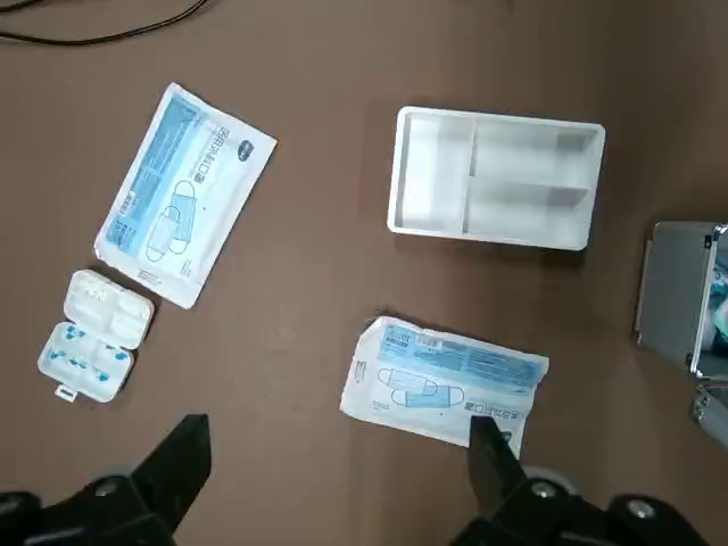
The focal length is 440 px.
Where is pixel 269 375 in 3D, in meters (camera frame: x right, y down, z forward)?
(-0.129, 0.129, 0.589)

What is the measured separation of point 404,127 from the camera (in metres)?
0.523

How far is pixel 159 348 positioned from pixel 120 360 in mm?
55

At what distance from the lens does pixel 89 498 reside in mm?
93

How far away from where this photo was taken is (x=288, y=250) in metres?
0.565

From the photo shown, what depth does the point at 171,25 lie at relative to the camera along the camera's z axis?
53.4 centimetres

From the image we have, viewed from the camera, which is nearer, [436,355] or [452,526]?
[436,355]

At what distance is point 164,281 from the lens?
0.574 metres

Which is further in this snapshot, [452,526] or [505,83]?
[452,526]

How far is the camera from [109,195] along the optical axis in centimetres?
56.6

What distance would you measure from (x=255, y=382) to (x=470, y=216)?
0.355m

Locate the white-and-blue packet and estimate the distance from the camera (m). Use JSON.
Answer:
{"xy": [446, 379], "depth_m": 0.564}

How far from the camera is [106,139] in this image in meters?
0.557

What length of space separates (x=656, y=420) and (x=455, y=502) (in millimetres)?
286

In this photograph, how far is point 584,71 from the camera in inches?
20.41

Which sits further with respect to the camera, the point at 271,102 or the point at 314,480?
the point at 314,480

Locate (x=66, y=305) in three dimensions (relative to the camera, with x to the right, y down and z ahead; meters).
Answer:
(-0.398, 0.035, 0.581)

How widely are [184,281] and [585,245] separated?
0.500 meters
